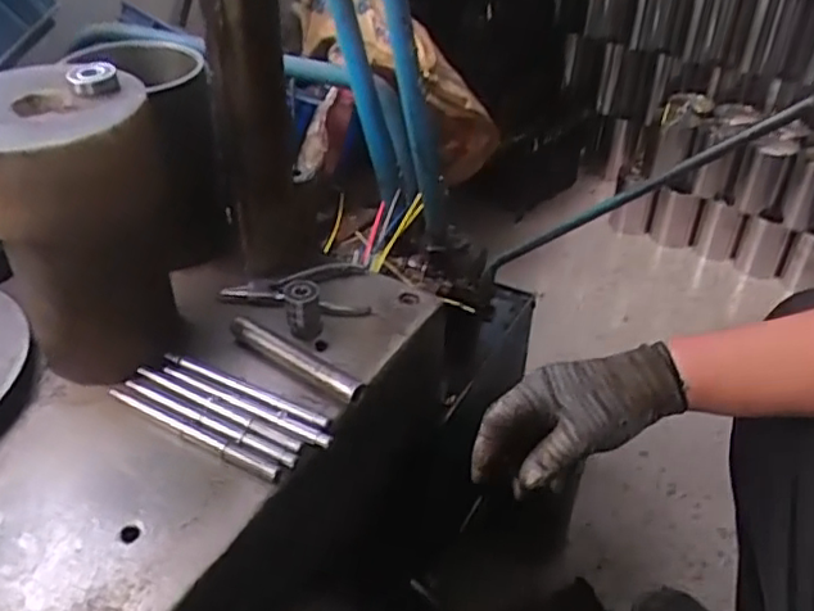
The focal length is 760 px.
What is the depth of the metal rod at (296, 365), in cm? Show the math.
Endpoints: (231, 322), (358, 395)
Physical size: about 12.3 cm
Size in pixels = sqrt((358 - 231)^2 + (395 - 322)^2) = 146 px
Distance from the camera = focal length * physical size / size in pixels = 760 * 12.3 / 146 = 64.0 cm
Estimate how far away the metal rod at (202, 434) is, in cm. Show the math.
Endpoints: (113, 388), (278, 477)
Physical size: about 14.2 cm
Size in pixels = sqrt((278 - 113)^2 + (477 - 388)^2) = 187 px
Distance from the camera = focal length * physical size / size in pixels = 760 * 14.2 / 187 = 57.7 cm
